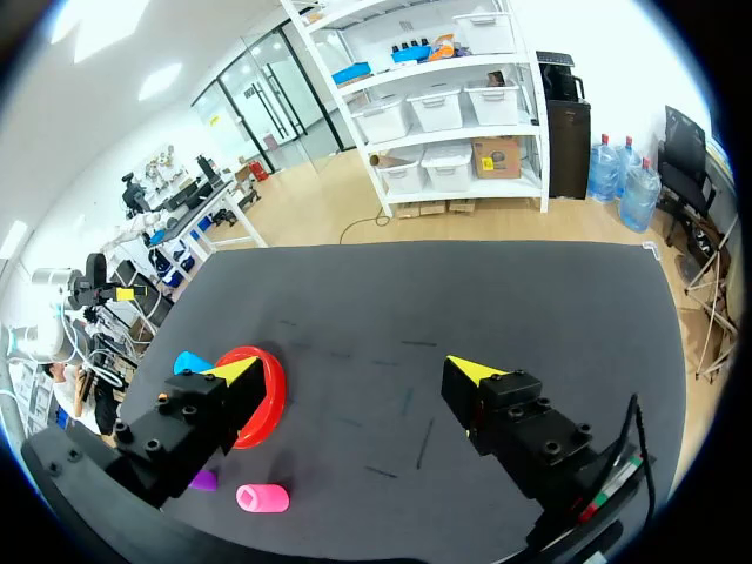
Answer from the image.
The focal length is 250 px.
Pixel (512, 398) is 7.5 inches above the tabletop.
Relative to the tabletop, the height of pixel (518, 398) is 7.4 inches.
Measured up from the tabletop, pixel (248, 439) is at 0.9 inches.
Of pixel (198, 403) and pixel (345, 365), pixel (198, 403) is higher.
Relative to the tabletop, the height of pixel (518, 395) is 7.4 inches.
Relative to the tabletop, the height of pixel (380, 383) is 0.0 inches.
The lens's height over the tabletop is 10.8 inches.
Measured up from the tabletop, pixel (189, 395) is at 9.1 inches.
